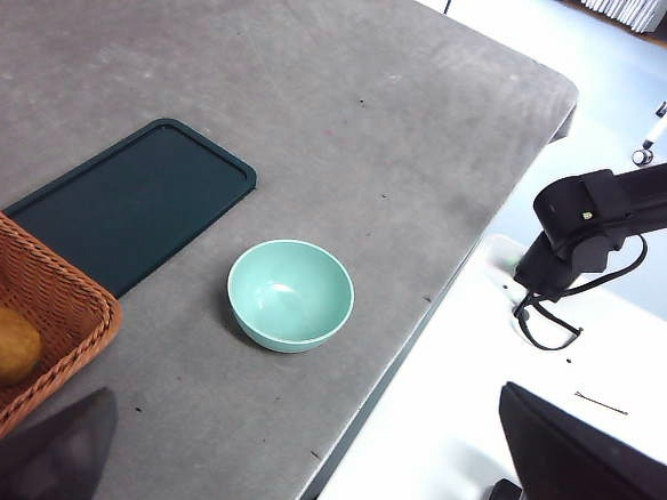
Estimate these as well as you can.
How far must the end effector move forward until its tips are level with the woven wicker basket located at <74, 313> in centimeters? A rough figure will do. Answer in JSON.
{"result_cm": 31}
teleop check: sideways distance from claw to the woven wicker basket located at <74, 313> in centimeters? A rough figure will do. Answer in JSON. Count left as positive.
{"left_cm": 21}
